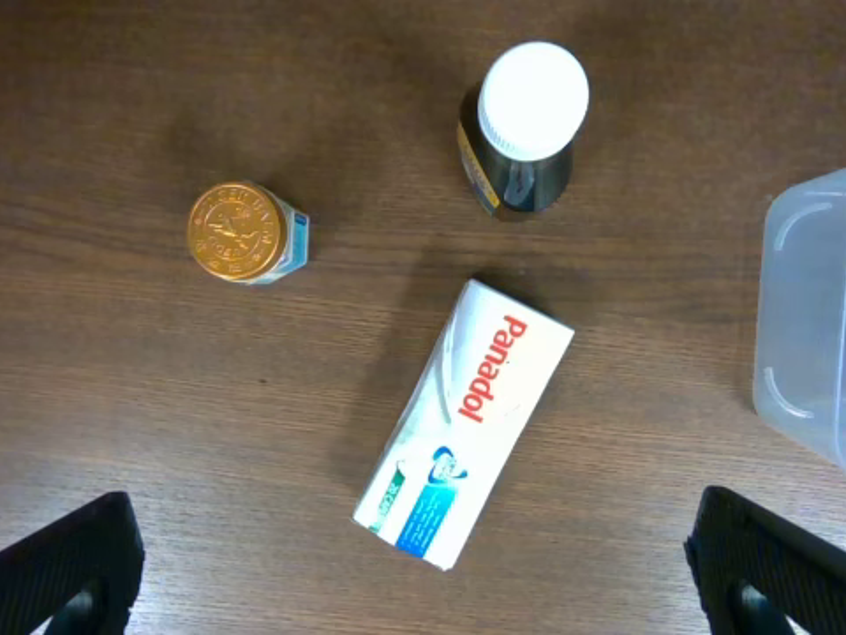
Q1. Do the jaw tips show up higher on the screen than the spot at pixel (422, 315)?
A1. No

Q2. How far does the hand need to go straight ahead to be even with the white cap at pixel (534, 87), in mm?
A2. About 103 millimetres

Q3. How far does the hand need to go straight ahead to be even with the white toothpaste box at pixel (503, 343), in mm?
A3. About 146 millimetres

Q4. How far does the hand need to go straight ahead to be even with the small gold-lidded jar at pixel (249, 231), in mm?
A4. About 148 millimetres

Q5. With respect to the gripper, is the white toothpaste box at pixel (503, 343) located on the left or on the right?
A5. Right

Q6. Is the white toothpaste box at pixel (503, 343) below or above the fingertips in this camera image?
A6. Above

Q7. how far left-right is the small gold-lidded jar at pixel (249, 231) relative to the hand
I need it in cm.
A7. Left 6.8 centimetres

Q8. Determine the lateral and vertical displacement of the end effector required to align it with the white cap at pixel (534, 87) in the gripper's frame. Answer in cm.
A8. Right 3.3 centimetres, up 6.0 centimetres

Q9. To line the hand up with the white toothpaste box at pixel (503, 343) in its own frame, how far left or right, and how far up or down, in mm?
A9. Right 35 millimetres, down 45 millimetres

